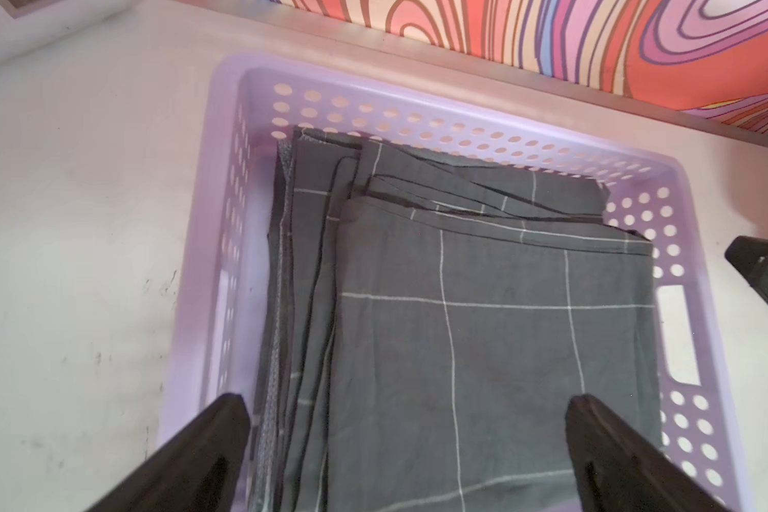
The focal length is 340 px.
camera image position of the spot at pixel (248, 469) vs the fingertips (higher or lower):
lower
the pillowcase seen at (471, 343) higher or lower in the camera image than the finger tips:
higher
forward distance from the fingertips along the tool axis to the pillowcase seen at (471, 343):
9 centimeters
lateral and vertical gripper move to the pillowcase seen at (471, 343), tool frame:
right: 4 centimeters, down: 6 centimeters
